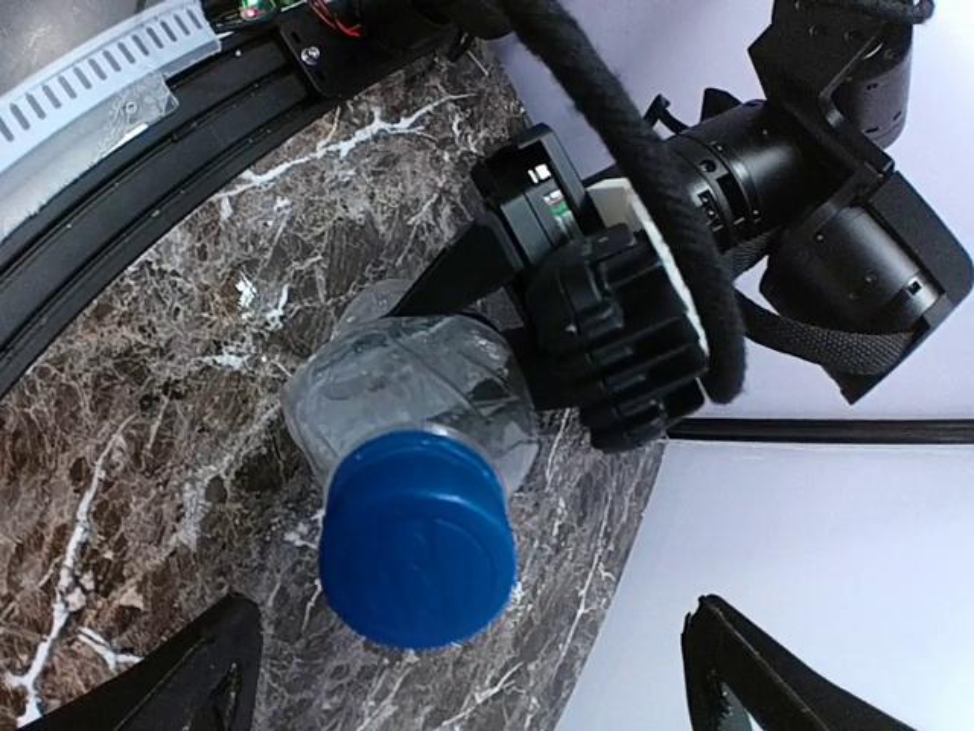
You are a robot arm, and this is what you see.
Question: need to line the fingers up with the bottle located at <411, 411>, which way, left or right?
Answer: Left

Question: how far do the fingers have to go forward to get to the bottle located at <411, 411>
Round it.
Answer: About 0.06 m

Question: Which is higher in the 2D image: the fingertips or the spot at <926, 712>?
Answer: The fingertips

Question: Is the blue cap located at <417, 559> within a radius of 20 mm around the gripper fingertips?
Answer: No

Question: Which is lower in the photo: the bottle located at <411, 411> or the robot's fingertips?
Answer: The robot's fingertips

